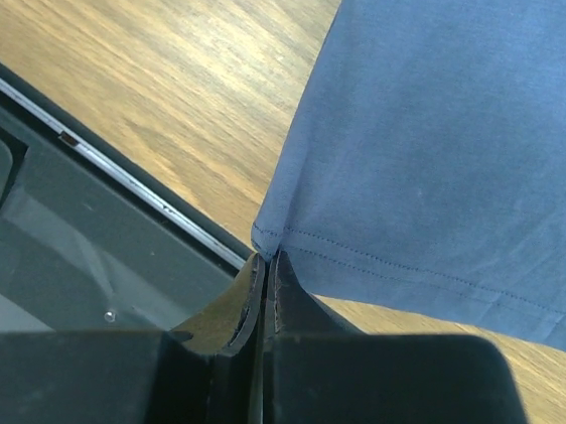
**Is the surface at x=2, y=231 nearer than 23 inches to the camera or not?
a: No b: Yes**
b

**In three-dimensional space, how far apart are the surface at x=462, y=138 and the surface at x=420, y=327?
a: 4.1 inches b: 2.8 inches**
a

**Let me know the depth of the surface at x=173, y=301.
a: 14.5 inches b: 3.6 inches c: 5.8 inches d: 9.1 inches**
d

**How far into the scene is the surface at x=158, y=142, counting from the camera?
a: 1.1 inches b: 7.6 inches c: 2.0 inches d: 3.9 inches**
b

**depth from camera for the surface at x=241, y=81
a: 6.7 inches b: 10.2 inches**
a

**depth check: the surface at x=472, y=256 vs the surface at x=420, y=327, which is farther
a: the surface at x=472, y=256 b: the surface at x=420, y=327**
b

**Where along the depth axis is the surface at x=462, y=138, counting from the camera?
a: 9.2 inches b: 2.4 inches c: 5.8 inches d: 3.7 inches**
c

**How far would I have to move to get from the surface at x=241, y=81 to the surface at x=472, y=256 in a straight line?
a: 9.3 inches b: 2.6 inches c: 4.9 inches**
c

